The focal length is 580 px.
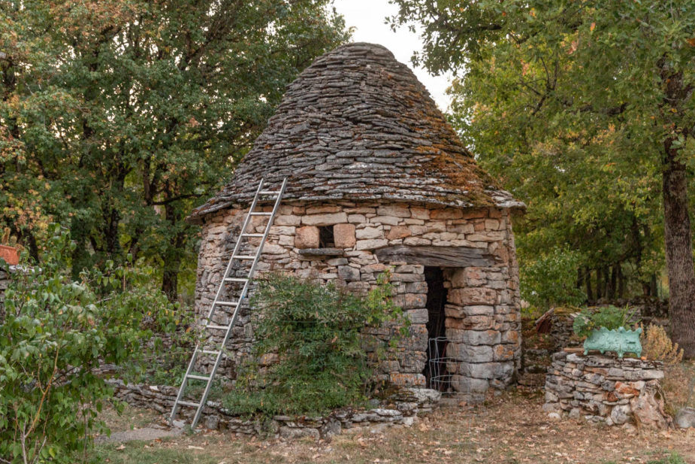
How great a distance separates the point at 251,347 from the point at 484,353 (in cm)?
327

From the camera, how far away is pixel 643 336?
8117 mm

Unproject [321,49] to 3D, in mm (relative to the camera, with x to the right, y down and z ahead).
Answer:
(-653, -4672, 14963)

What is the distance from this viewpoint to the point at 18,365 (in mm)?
4515

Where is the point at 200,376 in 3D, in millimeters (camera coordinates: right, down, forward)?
(-1788, 1753, 7054)

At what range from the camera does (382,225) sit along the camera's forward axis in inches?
311

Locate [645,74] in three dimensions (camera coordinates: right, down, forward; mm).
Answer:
(4000, -2115, 7820)

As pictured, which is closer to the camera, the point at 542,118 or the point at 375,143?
the point at 375,143

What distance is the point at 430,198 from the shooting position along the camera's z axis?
25.6ft

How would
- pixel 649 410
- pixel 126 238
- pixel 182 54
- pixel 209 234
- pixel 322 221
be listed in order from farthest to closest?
pixel 126 238, pixel 182 54, pixel 209 234, pixel 322 221, pixel 649 410

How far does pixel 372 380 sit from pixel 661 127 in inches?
237

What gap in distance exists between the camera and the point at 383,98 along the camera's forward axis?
9.38 m

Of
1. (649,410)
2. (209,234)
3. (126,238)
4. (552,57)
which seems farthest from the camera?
(126,238)

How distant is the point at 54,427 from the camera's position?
15.1 feet

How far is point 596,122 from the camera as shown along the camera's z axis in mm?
10480

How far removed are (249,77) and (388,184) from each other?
7342mm

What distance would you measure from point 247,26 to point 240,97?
1.68 m

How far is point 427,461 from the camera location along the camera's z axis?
18.3 feet

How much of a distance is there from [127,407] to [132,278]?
375cm

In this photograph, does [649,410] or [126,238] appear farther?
[126,238]

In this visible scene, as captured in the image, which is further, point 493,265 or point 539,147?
point 539,147

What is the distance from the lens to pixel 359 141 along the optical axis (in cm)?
863

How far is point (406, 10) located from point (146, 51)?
6061mm
